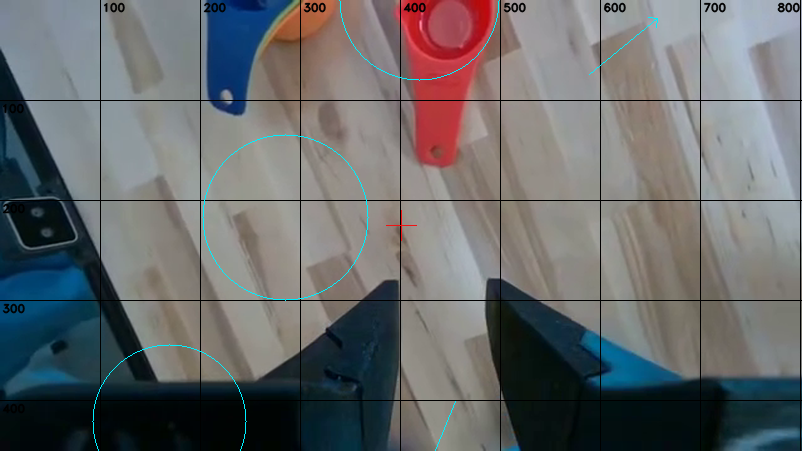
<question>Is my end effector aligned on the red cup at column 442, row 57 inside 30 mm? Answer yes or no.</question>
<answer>no</answer>
